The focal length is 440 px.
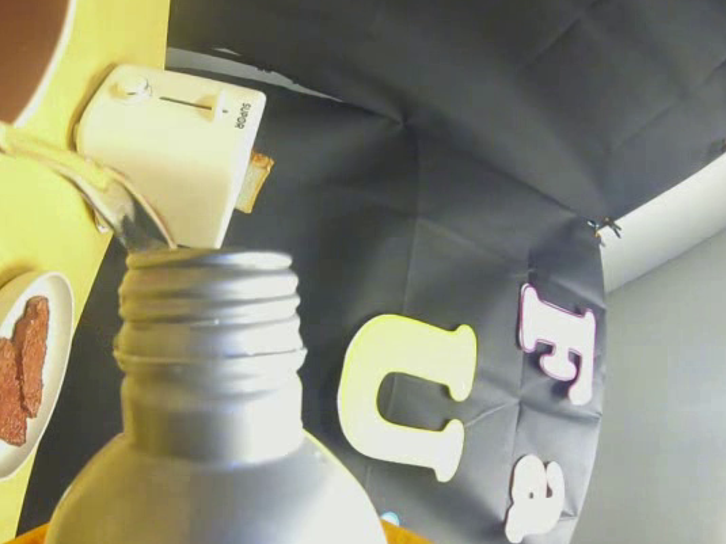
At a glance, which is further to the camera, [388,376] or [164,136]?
[388,376]

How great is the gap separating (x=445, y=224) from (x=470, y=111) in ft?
1.088

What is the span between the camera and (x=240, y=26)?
0.772 meters

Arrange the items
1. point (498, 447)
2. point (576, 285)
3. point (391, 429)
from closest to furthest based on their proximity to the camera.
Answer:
1. point (391, 429)
2. point (498, 447)
3. point (576, 285)

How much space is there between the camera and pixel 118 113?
0.298 metres

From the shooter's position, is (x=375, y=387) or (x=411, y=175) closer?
(x=375, y=387)

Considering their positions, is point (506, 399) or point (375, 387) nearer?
point (375, 387)

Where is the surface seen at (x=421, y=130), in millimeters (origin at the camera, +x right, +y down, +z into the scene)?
(166, -400, 1064)

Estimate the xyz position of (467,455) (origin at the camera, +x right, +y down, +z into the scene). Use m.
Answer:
(0.238, 0.408, 0.830)

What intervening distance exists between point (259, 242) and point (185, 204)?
14.85 inches

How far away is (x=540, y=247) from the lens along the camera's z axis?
1190 millimetres

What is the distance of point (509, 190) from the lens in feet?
3.935

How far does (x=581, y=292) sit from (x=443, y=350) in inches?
26.04

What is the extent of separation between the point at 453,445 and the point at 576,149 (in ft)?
3.033

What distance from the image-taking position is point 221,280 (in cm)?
6.7

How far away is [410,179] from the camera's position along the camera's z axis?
994 millimetres

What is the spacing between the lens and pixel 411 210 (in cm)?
95.7

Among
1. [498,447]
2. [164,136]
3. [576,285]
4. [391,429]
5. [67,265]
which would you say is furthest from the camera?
[576,285]

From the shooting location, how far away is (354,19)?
0.778 metres

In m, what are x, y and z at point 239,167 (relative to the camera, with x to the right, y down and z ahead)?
(-0.096, -0.101, 0.349)

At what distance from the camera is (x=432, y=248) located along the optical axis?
37.32 inches

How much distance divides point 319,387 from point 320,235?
31.3cm

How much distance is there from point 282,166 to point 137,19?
19.36 inches
